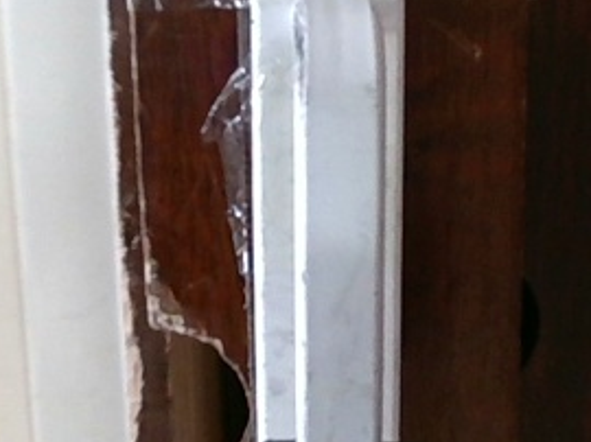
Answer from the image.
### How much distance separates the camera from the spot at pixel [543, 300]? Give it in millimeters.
245 millimeters

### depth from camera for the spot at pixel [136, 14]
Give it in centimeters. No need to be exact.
17 centimeters

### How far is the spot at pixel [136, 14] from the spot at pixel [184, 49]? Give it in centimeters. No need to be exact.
1 centimeter

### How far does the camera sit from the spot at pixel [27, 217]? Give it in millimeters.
243 millimeters

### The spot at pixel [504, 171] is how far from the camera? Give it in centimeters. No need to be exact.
17 centimeters

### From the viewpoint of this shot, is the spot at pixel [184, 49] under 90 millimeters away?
Nope

